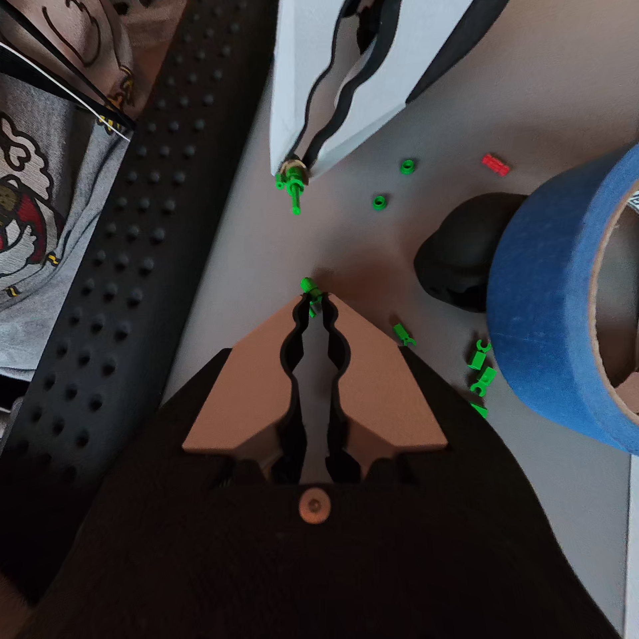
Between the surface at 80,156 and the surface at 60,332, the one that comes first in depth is the surface at 60,332.
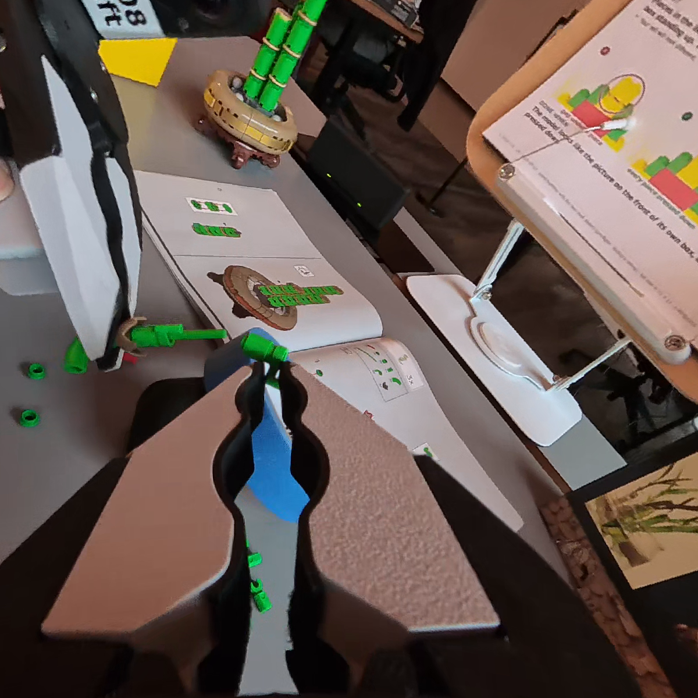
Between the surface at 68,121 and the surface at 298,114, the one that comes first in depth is the surface at 68,121.
